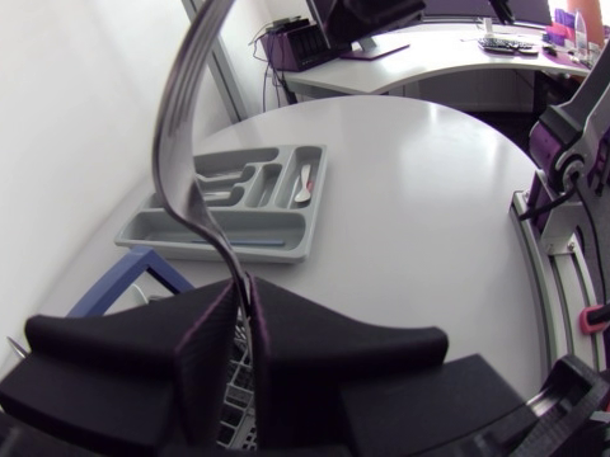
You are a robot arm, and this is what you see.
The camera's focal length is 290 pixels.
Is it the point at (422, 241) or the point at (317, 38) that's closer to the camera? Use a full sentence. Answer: Of the point at (422, 241) and the point at (317, 38), the one in front from the camera's view is the point at (422, 241).
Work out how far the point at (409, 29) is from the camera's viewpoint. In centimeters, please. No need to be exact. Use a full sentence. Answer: In this image, the depth of the point at (409, 29) is roughly 155 centimetres.
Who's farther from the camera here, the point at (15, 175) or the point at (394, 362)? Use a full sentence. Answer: Of the pair the point at (15, 175) and the point at (394, 362), the one farther out is the point at (15, 175).
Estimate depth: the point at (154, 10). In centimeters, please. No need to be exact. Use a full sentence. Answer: The camera sees the point at (154, 10) at a depth of 71 centimetres.
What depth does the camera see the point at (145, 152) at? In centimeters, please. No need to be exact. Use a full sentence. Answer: Measured from the camera, the point at (145, 152) is 78 centimetres away.
